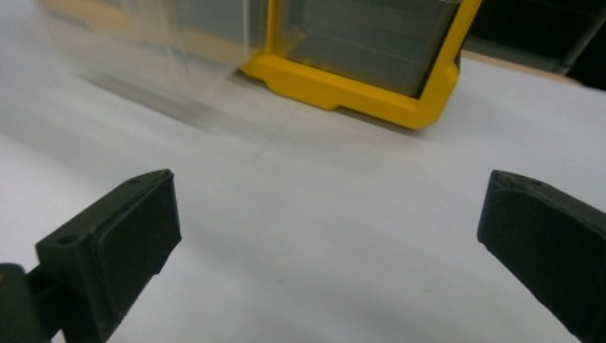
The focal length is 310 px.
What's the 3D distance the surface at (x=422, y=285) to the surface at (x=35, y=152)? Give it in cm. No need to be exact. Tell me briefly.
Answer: Around 22 centimetres.
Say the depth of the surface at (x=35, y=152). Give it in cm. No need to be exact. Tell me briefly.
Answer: 18 centimetres.
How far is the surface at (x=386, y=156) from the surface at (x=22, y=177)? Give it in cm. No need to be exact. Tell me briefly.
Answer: 21 centimetres
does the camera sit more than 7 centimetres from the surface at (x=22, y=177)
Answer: yep
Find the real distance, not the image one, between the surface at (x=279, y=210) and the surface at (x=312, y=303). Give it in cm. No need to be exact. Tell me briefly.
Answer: Looks like 5 centimetres.
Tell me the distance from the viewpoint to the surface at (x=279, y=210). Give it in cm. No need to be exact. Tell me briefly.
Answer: Close to 17 centimetres.
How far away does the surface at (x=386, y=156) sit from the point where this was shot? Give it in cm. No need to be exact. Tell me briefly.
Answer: About 21 centimetres.
